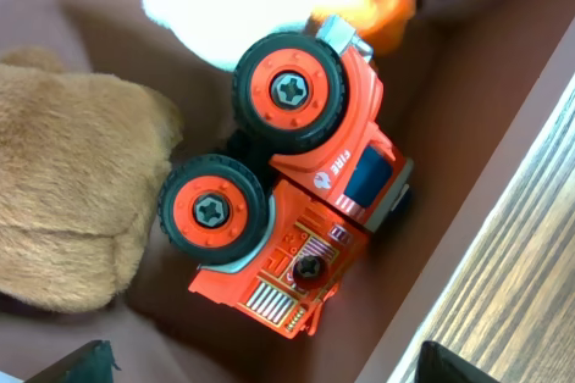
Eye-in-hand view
[request] Measuring the gap starting at the brown plush and ending at the gripper, which direction would the ruler point, from the camera's view, left or right?
[reply] Right.
[request] To widen the gap between the brown plush and the red car by moving only the brown plush, should it be shoved right or left in the image?
[reply] Left.
[request] If you crop this photo from the bottom edge upward, is the red car the last of the two to be cut away, compared with the brown plush?
[reply] No.
